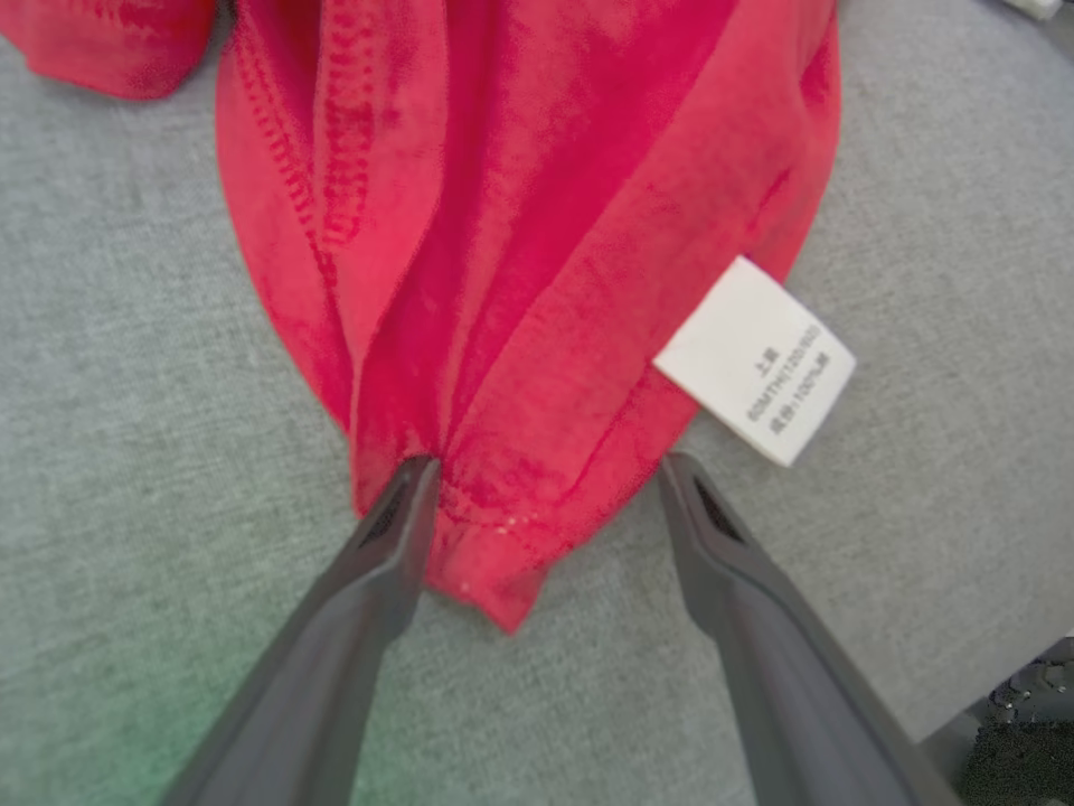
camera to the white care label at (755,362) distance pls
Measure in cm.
11.2 cm.

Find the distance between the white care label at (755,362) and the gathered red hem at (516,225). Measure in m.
0.056 m.

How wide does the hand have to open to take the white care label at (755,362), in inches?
1.4 in.

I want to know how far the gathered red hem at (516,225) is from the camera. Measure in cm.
10.9 cm.

